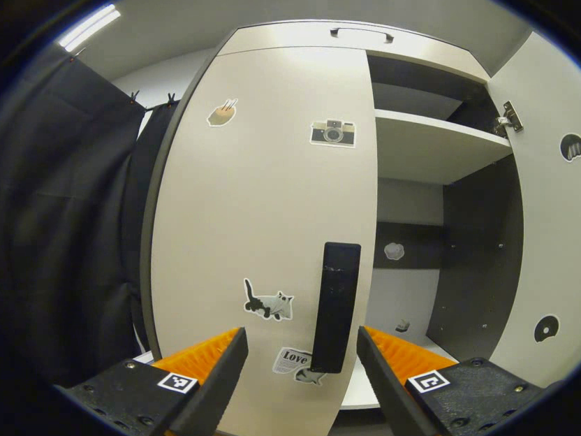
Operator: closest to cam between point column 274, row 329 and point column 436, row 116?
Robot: Point column 274, row 329.
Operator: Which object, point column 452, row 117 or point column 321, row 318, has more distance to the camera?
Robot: Point column 452, row 117.
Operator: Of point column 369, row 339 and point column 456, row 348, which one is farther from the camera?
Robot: Point column 456, row 348.
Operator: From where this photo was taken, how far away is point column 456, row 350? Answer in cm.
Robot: 28.9 centimetres.
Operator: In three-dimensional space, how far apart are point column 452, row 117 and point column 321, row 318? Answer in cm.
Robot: 55.8 centimetres.
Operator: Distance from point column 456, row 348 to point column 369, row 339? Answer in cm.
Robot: 40.6 centimetres.
